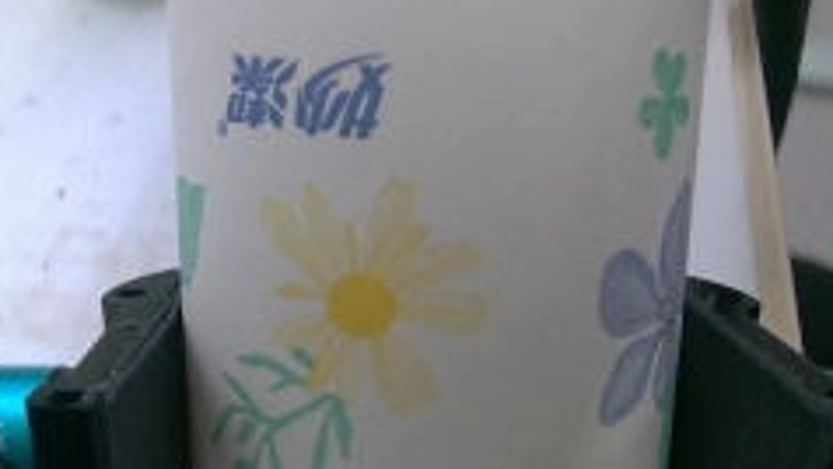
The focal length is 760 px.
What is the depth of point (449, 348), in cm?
7.4
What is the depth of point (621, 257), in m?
0.075
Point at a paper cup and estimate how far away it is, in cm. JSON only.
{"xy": [439, 43], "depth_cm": 6.7}
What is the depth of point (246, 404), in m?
0.083
